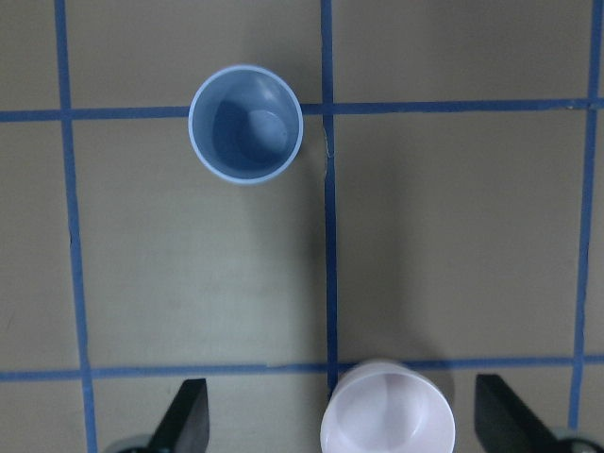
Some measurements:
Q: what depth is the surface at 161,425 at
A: Roughly 117mm from the viewpoint.
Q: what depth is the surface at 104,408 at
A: Roughly 382mm from the viewpoint.
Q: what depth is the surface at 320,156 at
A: Roughly 364mm from the viewpoint.
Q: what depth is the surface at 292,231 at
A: Roughly 364mm from the viewpoint.
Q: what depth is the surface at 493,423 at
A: Roughly 132mm from the viewpoint.
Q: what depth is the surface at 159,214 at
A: Roughly 363mm from the viewpoint.
